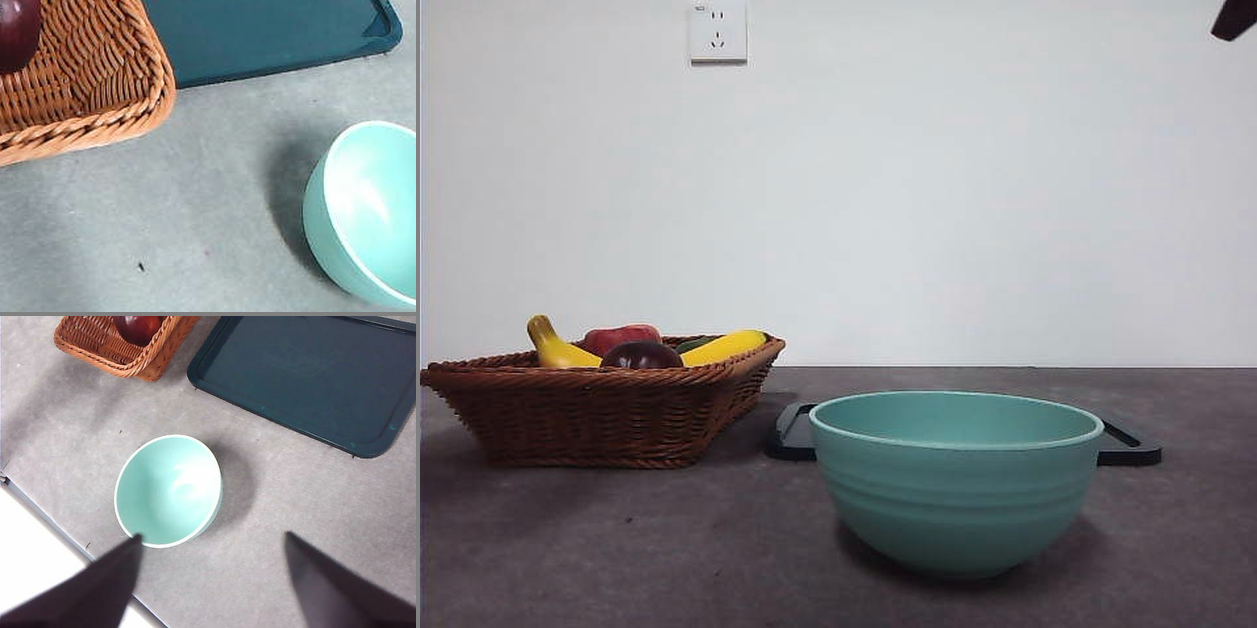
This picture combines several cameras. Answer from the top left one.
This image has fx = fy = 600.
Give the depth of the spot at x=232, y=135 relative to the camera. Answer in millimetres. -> About 402 millimetres.
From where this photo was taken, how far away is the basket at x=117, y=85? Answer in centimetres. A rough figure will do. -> About 33 centimetres.
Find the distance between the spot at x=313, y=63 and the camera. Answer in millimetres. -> About 463 millimetres.
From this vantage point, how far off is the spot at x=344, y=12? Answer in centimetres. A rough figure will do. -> About 51 centimetres.
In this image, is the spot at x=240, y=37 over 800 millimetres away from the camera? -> No.
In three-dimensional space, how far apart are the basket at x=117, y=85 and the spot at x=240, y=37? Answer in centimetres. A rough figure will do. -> About 14 centimetres.
